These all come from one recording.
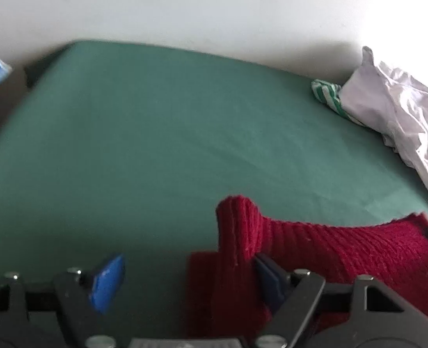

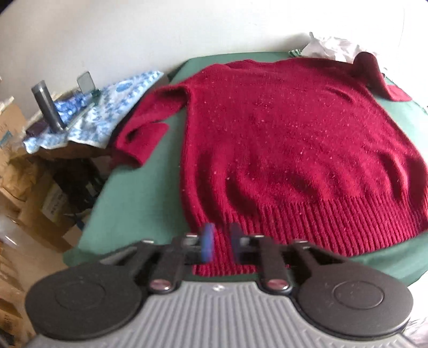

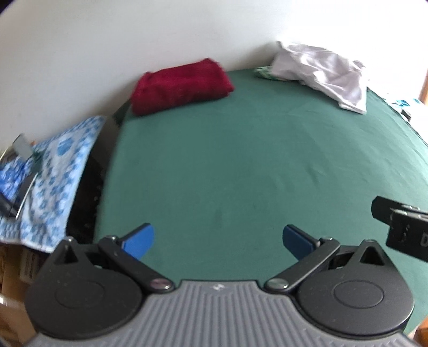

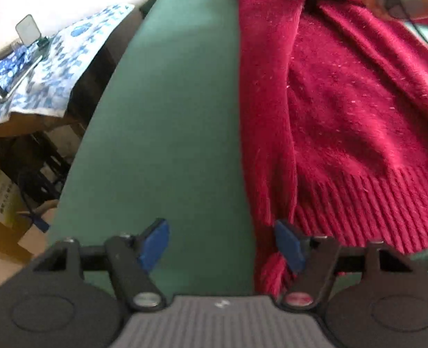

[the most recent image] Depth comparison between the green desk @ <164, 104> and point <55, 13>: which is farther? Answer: point <55, 13>
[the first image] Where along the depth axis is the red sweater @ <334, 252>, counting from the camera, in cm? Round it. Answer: around 15cm
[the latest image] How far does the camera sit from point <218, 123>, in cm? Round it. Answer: around 25cm
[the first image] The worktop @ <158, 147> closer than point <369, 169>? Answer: yep
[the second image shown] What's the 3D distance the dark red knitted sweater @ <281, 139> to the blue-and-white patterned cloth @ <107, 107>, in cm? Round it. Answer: around 55cm
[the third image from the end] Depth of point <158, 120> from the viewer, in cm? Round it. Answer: around 37cm
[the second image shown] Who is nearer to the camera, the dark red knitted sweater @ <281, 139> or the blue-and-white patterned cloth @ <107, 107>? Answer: the dark red knitted sweater
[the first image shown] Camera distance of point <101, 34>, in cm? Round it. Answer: around 41cm
